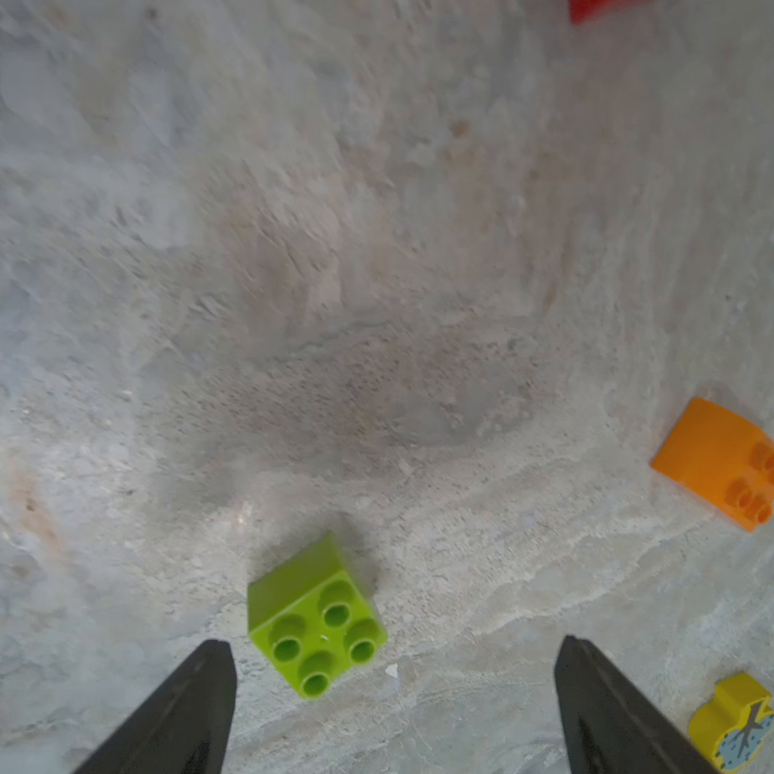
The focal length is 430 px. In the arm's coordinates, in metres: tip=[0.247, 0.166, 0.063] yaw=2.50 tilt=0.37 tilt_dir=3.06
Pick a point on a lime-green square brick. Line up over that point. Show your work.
Lime-green square brick: at (315, 624)
Spot straight below the gripper: (345, 529)
Error right in the image ≈ -0.012 m
Error up in the image ≈ -0.017 m
Image right, in the arm's axes = (cos(yaw), sin(yaw)) = (cos(2.50), sin(2.50)) = (-0.801, 0.598)
Image up, in the arm's axes = (-sin(yaw), cos(yaw)) = (-0.598, -0.801)
Move = error right * image right + error up * image up = -0.012 * (-0.801, 0.598) + (-0.017) * (-0.598, -0.801) = (0.020, 0.006) m
New position = tip + move = (0.247, 0.166) + (0.020, 0.006) = (0.267, 0.172) m
Length of the move = sqrt(0.020^2 + 0.006^2) = 0.021 m
Already lined up (within 0.02 m)? 0.021 >= 0.02, so no
